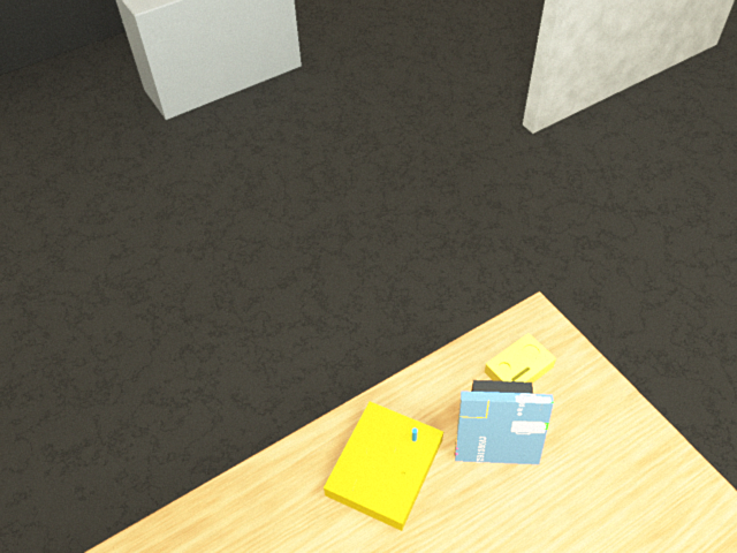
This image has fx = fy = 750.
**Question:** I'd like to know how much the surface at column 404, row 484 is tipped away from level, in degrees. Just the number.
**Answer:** 0

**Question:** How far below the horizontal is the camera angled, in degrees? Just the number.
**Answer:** 52

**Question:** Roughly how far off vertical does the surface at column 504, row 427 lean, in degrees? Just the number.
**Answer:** 11

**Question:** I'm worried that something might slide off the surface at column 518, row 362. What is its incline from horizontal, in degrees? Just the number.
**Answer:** 2

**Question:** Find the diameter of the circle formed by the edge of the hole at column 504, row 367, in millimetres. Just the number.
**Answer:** 20

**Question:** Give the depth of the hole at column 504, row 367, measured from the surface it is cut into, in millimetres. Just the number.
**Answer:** 5

